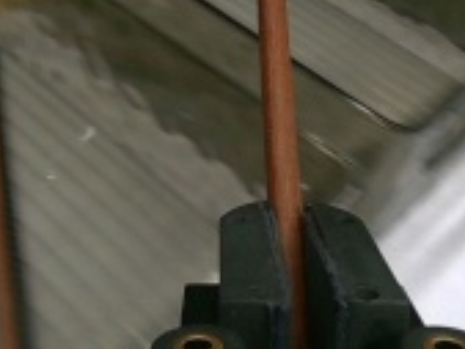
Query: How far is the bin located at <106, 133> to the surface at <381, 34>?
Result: 18.1 cm.
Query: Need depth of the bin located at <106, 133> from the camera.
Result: 28.3 cm.
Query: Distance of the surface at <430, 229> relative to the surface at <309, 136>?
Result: 8.4 cm.
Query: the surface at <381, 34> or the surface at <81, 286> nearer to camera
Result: The surface at <81, 286>.
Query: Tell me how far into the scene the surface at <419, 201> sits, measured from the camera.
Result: 27.8 cm.
